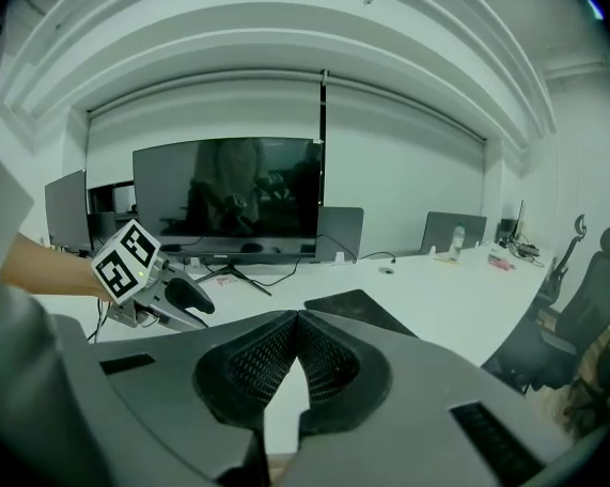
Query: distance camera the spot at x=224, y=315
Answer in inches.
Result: Approximately 15.2 in.
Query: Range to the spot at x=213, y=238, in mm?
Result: Approximately 461 mm.
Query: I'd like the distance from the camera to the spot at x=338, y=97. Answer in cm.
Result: Approximately 74.6 cm.
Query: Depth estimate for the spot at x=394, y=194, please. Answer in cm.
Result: Approximately 97.7 cm.
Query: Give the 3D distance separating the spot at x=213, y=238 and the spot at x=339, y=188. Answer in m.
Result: Approximately 0.730 m.
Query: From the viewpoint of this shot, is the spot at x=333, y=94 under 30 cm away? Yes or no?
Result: No.
